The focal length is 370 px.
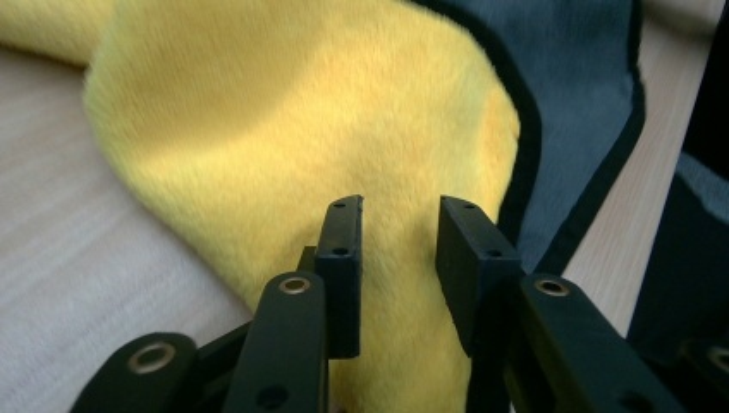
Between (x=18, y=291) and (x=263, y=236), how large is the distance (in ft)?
0.245

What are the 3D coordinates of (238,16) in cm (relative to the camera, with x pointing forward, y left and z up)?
(13.3, 4.5, 6.8)

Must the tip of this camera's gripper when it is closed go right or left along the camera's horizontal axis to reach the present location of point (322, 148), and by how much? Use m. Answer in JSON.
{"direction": "left", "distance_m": 0.025}

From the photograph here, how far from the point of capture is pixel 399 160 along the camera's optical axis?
0.133 metres

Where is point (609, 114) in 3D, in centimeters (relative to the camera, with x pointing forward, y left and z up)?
(20.5, -13.6, 5.1)

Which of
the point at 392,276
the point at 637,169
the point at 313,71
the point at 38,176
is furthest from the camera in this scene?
the point at 637,169

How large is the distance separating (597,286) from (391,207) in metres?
0.095

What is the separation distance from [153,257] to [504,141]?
0.487 ft

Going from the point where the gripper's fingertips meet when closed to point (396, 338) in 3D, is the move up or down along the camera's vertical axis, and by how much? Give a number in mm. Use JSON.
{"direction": "down", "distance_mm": 26}

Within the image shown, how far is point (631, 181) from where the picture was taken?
18.6cm

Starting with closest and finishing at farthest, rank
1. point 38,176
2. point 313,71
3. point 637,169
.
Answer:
point 38,176 → point 313,71 → point 637,169

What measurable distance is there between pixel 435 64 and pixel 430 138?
0.045 metres

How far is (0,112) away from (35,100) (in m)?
0.011

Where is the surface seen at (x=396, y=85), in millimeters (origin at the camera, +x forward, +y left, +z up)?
(161, -14, 53)

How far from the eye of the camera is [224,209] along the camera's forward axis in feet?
0.352

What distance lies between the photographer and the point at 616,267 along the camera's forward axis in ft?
0.512

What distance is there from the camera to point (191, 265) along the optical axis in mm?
119

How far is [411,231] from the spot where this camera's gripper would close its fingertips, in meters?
0.006

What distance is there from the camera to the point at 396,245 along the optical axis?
11.1 centimetres

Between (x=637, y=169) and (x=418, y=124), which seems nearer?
(x=418, y=124)

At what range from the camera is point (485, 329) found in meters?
0.075

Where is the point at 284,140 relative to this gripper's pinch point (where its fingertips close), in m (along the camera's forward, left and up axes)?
(0.025, 0.039, 0.032)

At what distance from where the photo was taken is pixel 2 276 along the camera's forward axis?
110mm

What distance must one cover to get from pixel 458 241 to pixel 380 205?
1.61 inches

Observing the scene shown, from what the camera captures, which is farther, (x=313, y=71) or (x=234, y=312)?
(x=313, y=71)

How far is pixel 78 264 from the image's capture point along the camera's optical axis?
11.6 cm

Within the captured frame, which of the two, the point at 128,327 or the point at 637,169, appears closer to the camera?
the point at 128,327
